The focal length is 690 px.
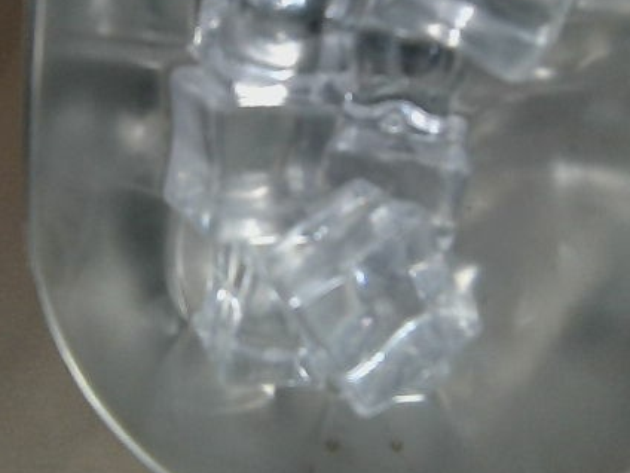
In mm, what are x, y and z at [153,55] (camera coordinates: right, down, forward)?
(-54, -60, 227)

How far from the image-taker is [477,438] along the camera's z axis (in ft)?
0.630

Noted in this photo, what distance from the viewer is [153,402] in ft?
0.604

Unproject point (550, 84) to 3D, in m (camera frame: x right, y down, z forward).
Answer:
(0.081, -0.052, 0.236)

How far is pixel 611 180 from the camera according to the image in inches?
9.40

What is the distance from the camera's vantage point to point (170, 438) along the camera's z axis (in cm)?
17.4

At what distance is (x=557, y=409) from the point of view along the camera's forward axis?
0.204 m

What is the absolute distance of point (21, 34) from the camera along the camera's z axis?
0.241m

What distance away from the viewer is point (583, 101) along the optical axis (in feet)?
0.781

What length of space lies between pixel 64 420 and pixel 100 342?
0.125 meters

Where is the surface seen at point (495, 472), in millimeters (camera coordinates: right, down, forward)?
(47, 61, 181)

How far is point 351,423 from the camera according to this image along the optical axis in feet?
0.629

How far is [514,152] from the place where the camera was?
0.241 metres
